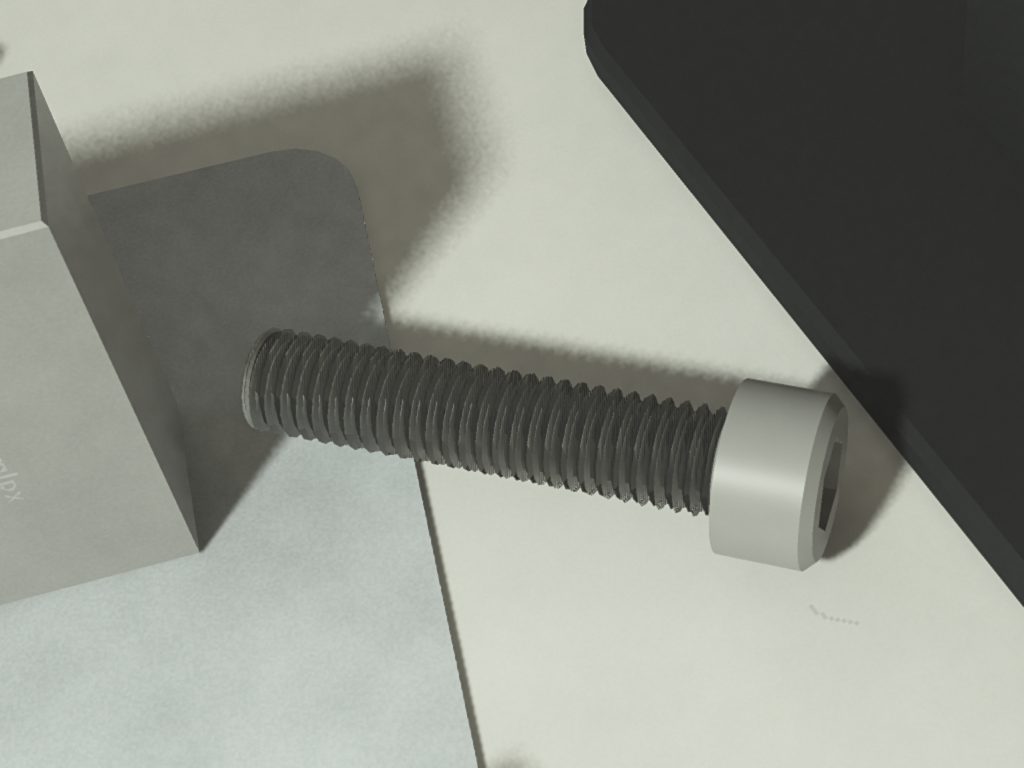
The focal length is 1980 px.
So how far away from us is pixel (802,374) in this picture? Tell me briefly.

375 millimeters from the camera.

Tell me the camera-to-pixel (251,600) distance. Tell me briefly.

About 358 millimeters.

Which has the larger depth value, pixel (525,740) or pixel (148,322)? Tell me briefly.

I think pixel (148,322).

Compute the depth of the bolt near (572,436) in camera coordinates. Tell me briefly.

Maybe 344 millimeters.

